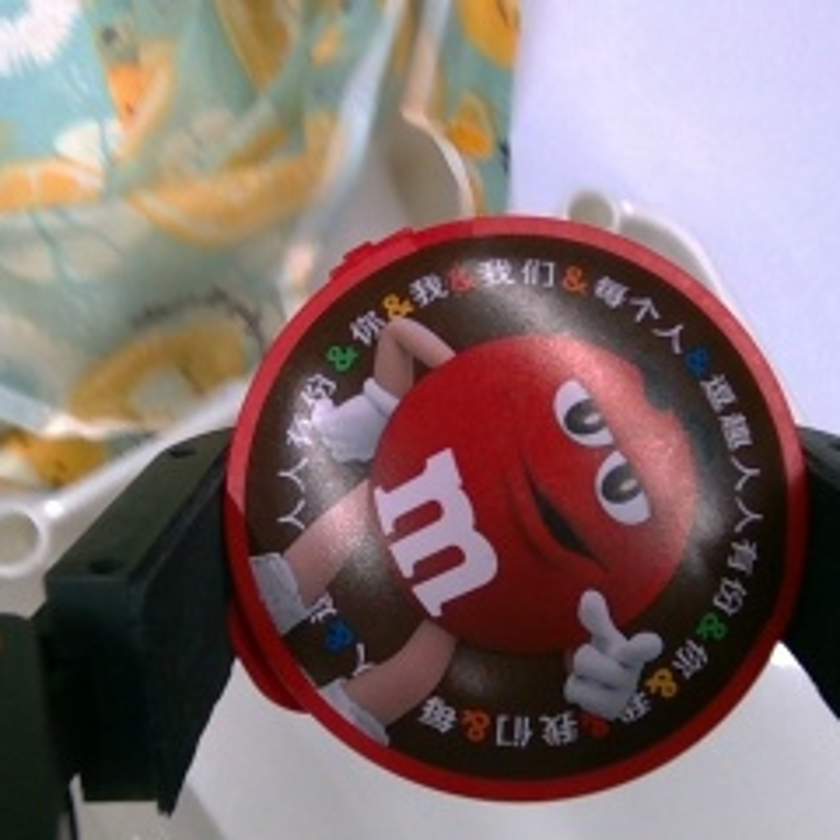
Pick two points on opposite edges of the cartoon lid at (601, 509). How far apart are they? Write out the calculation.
Physical span ≈ 6.3 cm
Edge pixels: (229, 509), (803, 509)
Span in the image = 803 - 229 = 574 px
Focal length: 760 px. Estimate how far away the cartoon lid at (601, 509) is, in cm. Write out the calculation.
Depth = focal length · physical span / span in the image = 760 · 6.3 / 574 = 8.3 cm
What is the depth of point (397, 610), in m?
0.083
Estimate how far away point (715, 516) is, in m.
0.083
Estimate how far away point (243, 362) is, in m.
0.195
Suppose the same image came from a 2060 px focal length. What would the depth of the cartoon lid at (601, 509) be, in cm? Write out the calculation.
Depth = focal length · physical span / span in the image = 2060 · 6.3 / 574 = 22.6 cm
